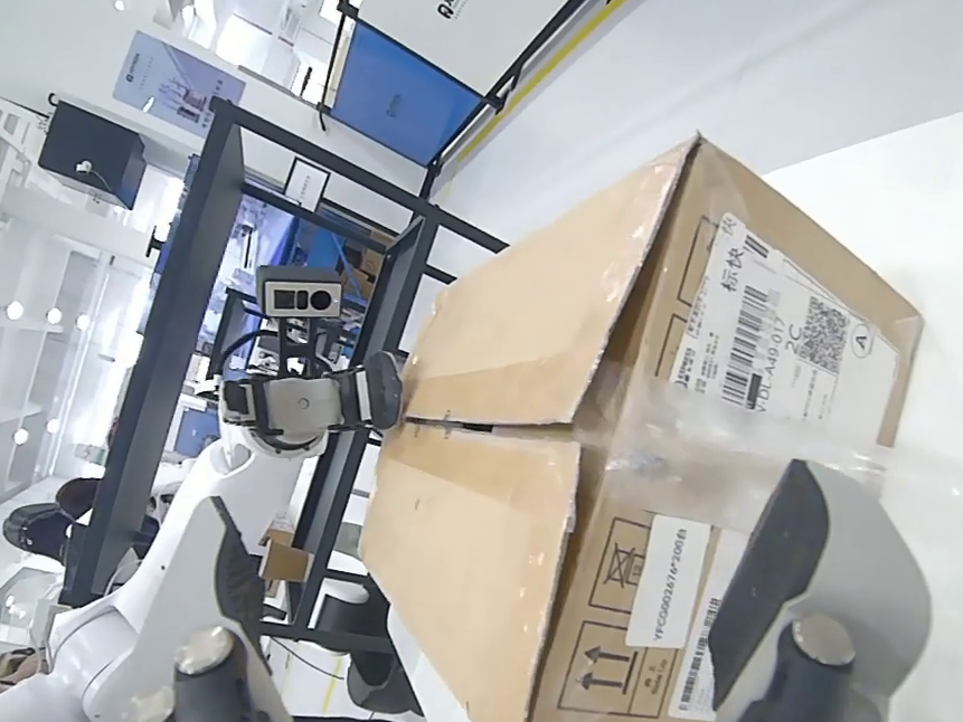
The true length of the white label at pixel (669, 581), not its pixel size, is 4.9 cm.
